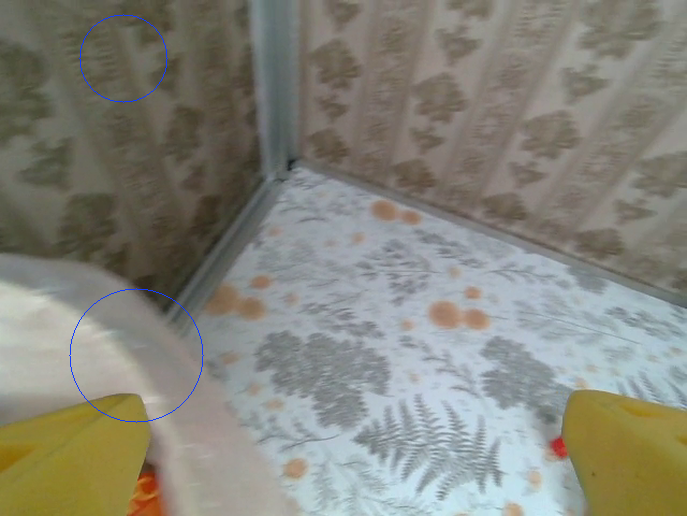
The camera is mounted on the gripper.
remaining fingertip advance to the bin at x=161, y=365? 5.9 cm
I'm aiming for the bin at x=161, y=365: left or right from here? left
